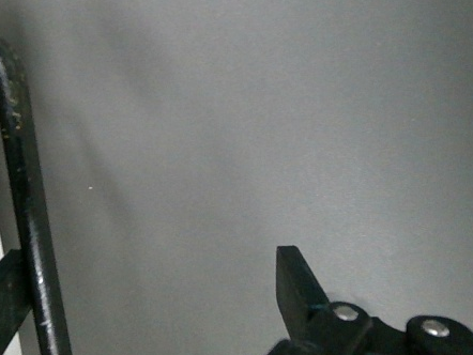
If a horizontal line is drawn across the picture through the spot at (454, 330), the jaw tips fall above it.
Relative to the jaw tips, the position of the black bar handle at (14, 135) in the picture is higher.
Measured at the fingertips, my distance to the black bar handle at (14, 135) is 79 millimetres.
